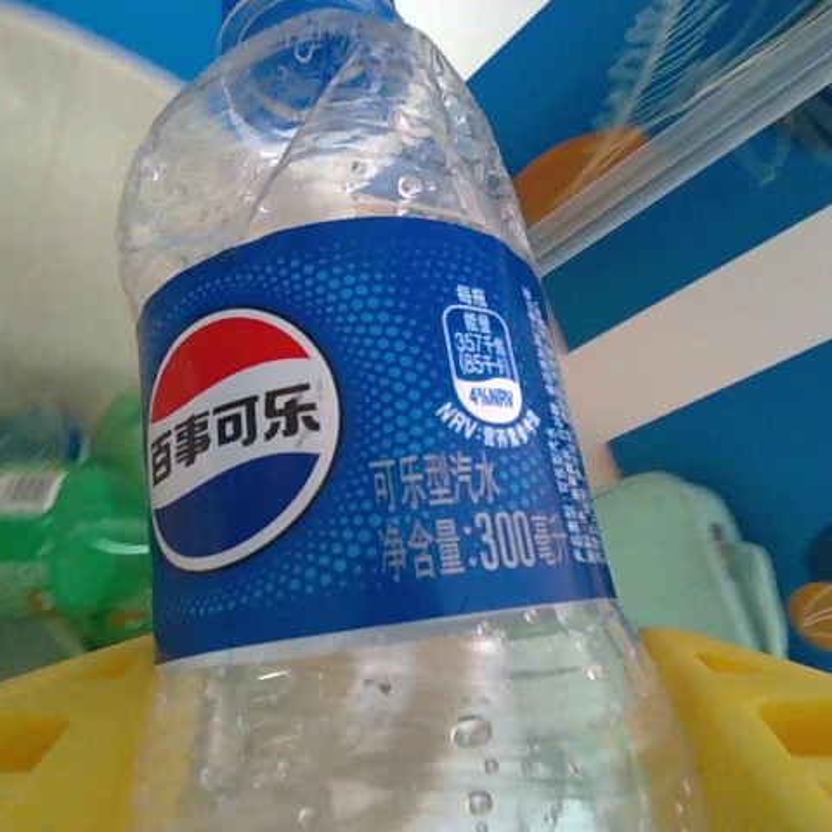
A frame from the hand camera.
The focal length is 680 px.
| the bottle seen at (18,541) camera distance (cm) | 23.5 |
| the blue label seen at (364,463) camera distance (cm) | 7.1 |
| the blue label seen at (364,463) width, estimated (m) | 0.052 |
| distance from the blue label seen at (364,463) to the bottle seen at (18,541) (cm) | 21.3 |
